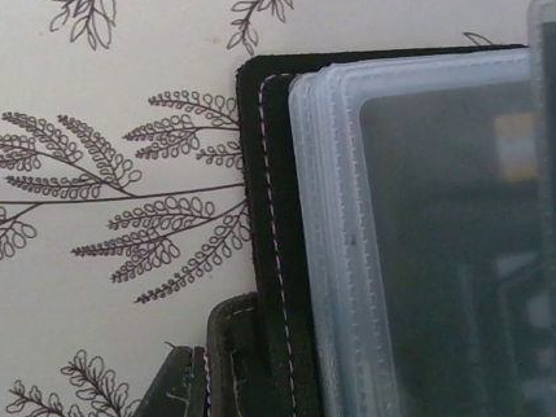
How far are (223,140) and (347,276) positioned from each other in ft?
0.106

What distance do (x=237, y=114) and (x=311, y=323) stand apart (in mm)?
39

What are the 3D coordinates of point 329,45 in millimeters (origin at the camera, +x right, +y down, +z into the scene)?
(10, -31, 108)

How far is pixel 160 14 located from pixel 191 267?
1.81 inches

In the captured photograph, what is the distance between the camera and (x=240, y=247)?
10.2 cm

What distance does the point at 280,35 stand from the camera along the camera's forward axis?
105 mm

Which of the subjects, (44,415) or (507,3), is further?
(507,3)

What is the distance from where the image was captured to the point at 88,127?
0.095 metres

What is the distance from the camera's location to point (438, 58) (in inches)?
4.02

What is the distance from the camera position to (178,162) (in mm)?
99

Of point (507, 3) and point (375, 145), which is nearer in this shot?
point (375, 145)

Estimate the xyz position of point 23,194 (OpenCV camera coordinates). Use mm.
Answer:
(-44, -2, 91)

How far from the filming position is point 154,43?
3.87 inches

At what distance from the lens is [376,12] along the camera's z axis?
0.363 ft

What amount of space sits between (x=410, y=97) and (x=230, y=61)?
1.28 inches

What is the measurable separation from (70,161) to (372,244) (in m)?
0.054

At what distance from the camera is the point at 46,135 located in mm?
93

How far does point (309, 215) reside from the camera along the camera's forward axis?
98 millimetres

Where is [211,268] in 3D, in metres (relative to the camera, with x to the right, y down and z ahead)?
(-0.012, 0.011, 0.101)

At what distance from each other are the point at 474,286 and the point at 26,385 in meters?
0.079
